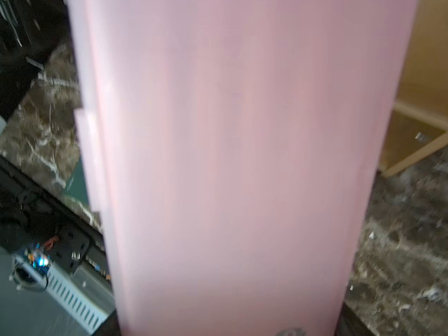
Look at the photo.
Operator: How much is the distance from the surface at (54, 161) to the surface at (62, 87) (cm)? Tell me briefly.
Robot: The Euclidean distance from the surface at (54, 161) to the surface at (62, 87) measures 16.9 centimeters.
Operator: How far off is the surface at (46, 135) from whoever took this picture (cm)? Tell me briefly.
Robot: The camera is separated from the surface at (46, 135) by 54.2 centimeters.
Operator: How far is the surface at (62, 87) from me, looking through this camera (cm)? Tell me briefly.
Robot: In this image, the depth of the surface at (62, 87) is roughly 56.4 centimeters.
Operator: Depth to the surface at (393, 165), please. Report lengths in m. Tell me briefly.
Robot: The surface at (393, 165) appears at a camera distance of 0.340 meters.
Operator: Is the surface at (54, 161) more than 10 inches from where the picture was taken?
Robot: Yes
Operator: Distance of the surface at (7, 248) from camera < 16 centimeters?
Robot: No
